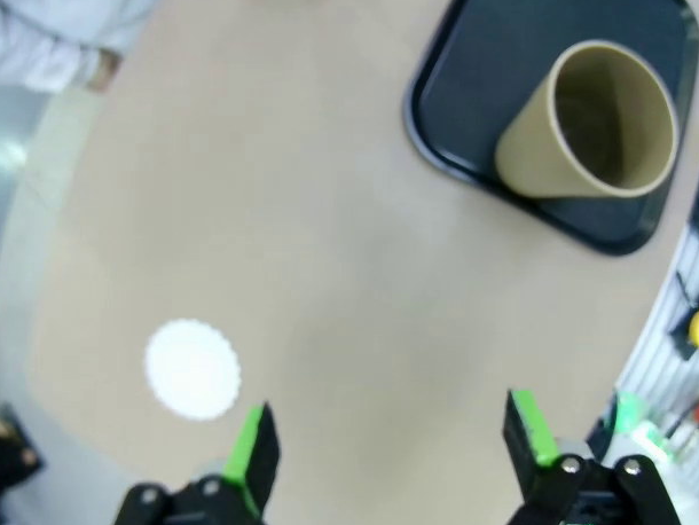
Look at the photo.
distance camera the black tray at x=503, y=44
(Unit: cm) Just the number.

32.7

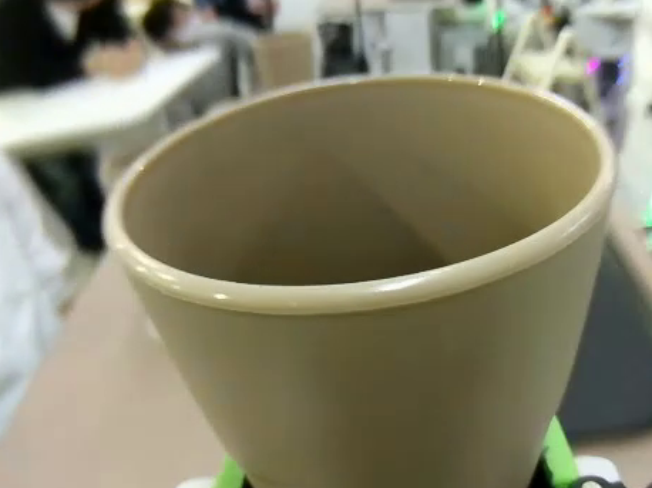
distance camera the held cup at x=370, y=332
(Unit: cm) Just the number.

5.8

